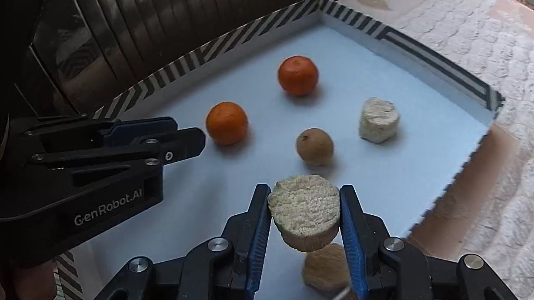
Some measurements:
<question>Along the viewing direction, how far away is the pale rough chunk near (378, 124)?</question>
<answer>17.7 centimeters.</answer>
<question>What's the brown fruit near (315, 145)'s width?</question>
<answer>2.4 centimeters.</answer>
<question>closer to camera: the white tray or the brown fruit near (315, 145)?</question>
<answer>The brown fruit.</answer>
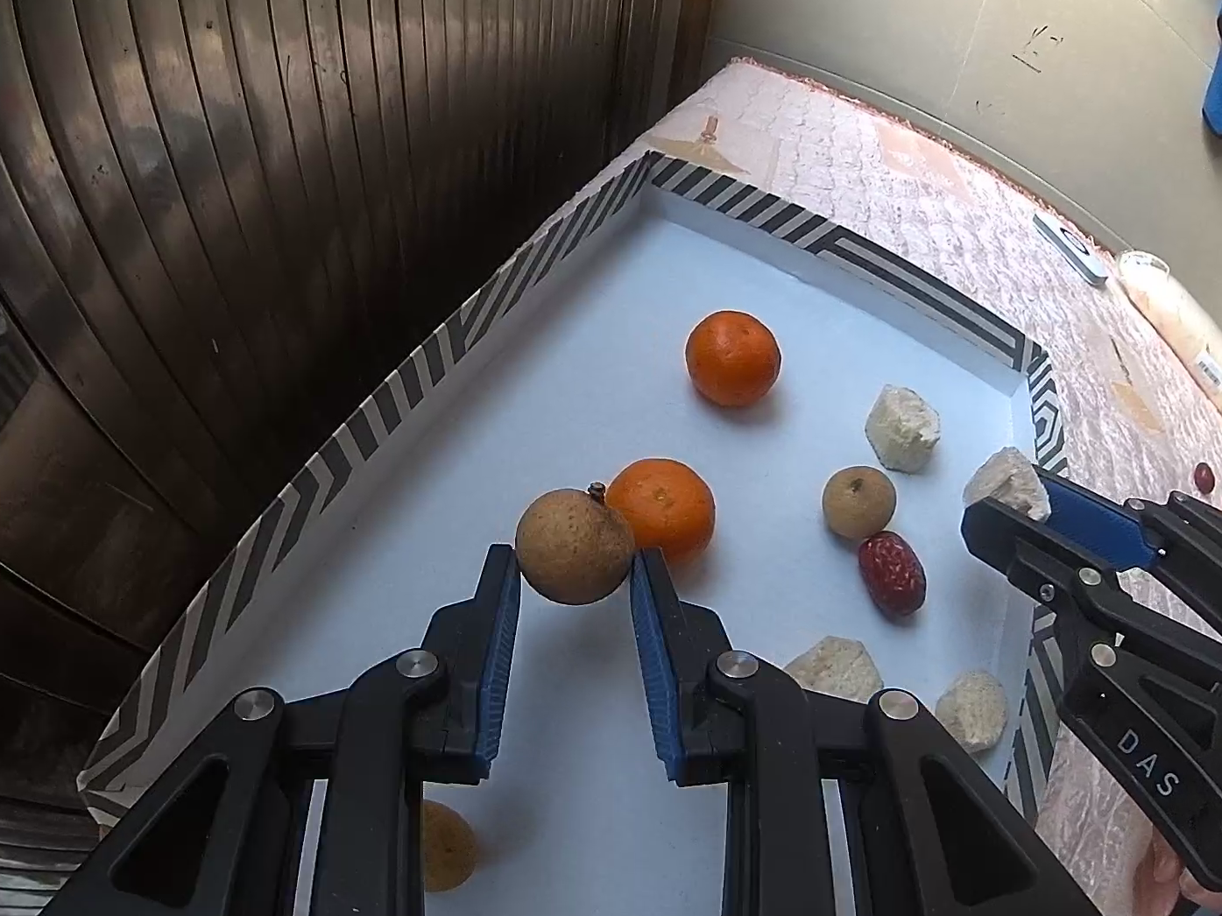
<question>Along the viewing direction, how far away is the brown fruit near (571, 542)?</question>
<answer>11.0 centimeters.</answer>
<question>What's the orange near (732, 352)'s width?</question>
<answer>3.3 centimeters.</answer>
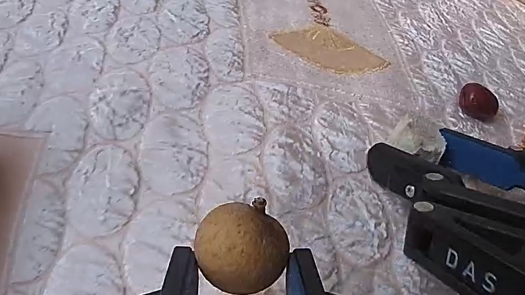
<question>Along the viewing direction, how far away is the brown fruit near (239, 241)?</question>
<answer>11.0 centimeters.</answer>
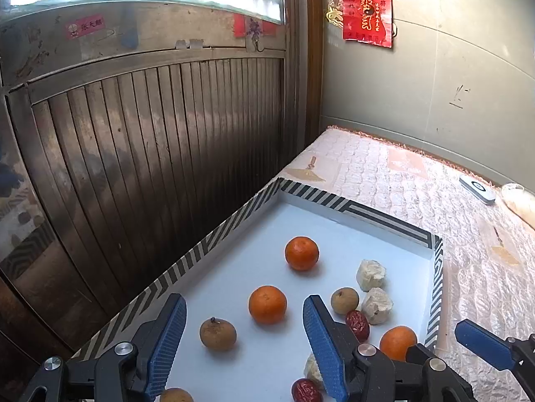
<question>Along the viewing direction, how far away is the orange near (266, 300)?</question>
<answer>19.6 centimeters.</answer>
